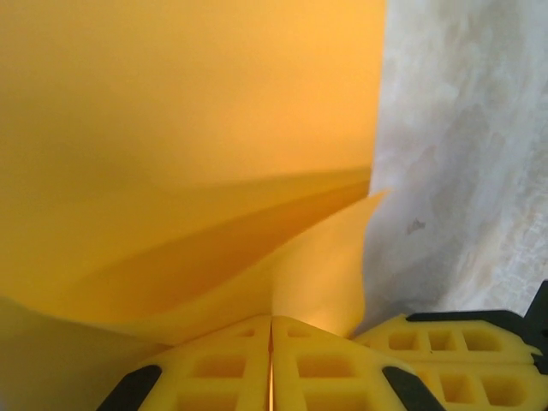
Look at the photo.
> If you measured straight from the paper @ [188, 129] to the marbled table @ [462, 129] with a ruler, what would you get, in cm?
11.8 cm
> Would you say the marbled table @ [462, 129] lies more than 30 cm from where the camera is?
no
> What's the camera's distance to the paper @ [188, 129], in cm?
6.3 cm
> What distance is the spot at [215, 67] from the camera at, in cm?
6.2 cm
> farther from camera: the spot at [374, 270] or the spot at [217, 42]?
the spot at [374, 270]
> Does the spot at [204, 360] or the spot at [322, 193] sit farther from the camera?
the spot at [322, 193]
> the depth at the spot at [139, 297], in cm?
6.7 cm
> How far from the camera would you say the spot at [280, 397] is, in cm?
5.5 cm
